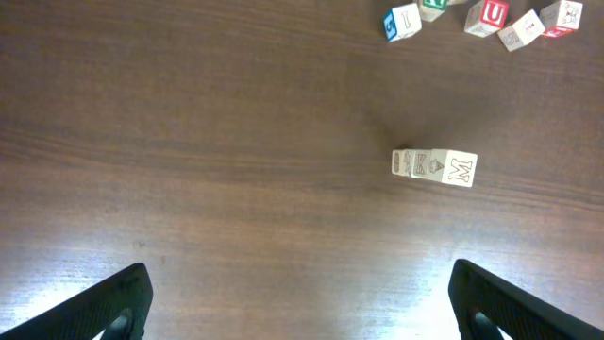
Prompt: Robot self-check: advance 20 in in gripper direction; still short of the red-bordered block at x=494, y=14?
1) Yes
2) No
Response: 2)

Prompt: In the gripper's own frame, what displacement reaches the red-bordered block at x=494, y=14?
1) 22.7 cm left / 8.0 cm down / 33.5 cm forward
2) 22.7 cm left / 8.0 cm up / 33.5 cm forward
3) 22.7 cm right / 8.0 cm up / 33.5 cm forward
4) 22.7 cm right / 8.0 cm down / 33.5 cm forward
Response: 3)

